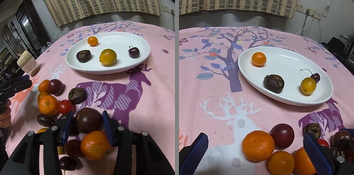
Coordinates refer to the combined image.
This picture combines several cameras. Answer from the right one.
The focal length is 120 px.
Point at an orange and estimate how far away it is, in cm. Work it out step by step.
Pixel: (257, 146)
Endpoints: (242, 151), (274, 140)
Size in pixels = √((274 − 242)² + (151 − 140)²) = 34 px
True size ≈ 4.3 cm
Distance from the camera = focal length × true size / size in pixels = 120 × 4.3 / 34 = 15.2 cm
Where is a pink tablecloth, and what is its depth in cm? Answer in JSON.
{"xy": [182, 94], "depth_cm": 21.0}
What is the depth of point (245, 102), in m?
0.226
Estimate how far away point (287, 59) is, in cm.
36.9
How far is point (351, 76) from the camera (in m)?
0.406
